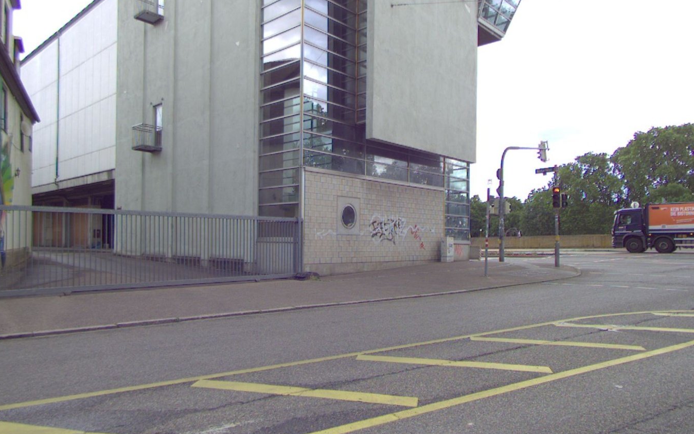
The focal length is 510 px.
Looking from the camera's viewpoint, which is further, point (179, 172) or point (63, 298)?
point (179, 172)

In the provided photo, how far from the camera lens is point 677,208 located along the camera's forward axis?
37.1 m

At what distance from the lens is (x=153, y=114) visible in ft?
79.5

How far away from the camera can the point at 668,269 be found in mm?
18465

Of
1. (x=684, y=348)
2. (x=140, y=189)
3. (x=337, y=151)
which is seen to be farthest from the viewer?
(x=140, y=189)

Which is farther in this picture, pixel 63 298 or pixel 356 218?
pixel 356 218

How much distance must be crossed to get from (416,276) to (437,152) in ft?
25.9

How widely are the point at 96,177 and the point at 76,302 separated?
25.2 meters

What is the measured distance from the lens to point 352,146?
19999 mm

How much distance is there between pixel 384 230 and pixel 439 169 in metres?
5.22

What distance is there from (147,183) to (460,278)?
631 inches

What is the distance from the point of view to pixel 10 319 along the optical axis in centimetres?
807

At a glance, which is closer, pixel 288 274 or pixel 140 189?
pixel 288 274

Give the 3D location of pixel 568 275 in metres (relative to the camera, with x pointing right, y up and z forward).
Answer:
(7.10, -1.83, 17.02)

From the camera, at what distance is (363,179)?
2023cm

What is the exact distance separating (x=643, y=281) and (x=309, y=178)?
34.2 feet

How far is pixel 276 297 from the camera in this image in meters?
11.5

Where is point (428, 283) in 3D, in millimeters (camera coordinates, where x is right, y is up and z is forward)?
(2301, -1849, 14766)

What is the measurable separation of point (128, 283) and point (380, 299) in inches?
254

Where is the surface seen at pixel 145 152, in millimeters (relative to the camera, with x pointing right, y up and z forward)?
(-10037, 3086, 24571)

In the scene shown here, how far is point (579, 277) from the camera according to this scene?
53.3 ft

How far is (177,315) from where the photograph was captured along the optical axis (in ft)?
30.4

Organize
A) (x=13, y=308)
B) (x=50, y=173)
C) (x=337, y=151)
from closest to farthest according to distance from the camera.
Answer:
(x=13, y=308), (x=337, y=151), (x=50, y=173)
